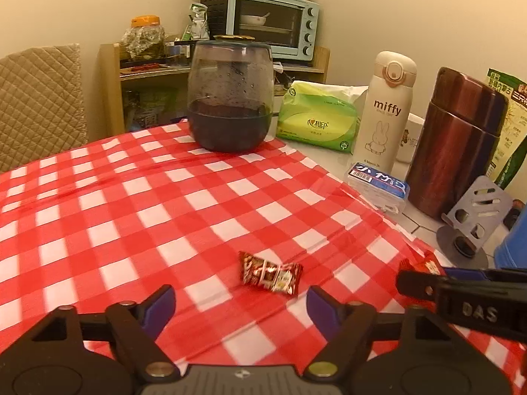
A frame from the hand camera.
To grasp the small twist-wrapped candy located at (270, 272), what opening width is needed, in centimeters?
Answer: I'd put it at 2.2 centimeters.
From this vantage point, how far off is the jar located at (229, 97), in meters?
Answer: The jar located at (229, 97) sits about 0.342 meters away.
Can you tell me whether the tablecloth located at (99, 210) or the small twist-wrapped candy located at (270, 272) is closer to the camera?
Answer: I'd say the small twist-wrapped candy.
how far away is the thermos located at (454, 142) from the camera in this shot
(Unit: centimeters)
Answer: It's about 26.1 centimeters away.
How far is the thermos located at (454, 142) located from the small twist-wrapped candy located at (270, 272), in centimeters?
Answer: roughly 28.4 centimeters
